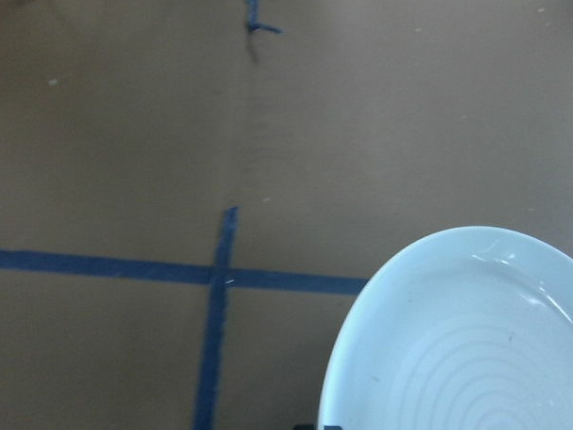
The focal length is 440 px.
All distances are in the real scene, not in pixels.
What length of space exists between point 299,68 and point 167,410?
0.738 feet

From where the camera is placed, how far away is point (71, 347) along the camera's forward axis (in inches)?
7.75

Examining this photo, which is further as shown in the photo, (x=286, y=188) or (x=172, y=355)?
(x=286, y=188)

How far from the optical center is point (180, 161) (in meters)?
0.250

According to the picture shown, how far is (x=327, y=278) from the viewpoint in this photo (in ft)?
0.788

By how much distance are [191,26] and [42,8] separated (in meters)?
0.091

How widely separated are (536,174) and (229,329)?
0.246 m

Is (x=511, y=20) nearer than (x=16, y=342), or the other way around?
(x=16, y=342)

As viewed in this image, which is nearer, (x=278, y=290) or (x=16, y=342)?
(x=16, y=342)

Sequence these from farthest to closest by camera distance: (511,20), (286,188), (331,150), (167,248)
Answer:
1. (511,20)
2. (331,150)
3. (286,188)
4. (167,248)

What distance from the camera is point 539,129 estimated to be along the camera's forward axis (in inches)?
13.22

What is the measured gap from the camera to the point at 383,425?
0.580 feet

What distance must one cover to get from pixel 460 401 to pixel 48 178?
227 mm

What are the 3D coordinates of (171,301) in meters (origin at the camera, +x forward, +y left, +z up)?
(0.215, 0.056, -0.043)

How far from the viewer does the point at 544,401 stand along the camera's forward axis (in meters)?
0.198

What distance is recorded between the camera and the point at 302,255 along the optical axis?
243 mm

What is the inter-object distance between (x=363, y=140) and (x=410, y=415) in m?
0.170

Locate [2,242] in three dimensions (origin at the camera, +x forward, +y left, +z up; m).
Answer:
(0.209, 0.136, -0.013)

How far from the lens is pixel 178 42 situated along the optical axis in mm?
286

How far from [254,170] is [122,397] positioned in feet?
0.447

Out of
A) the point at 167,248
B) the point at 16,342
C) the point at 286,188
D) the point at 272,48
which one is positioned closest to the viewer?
the point at 16,342

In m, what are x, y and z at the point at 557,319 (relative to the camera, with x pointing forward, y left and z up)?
(0.210, -0.131, -0.050)

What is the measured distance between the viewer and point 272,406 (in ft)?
0.671
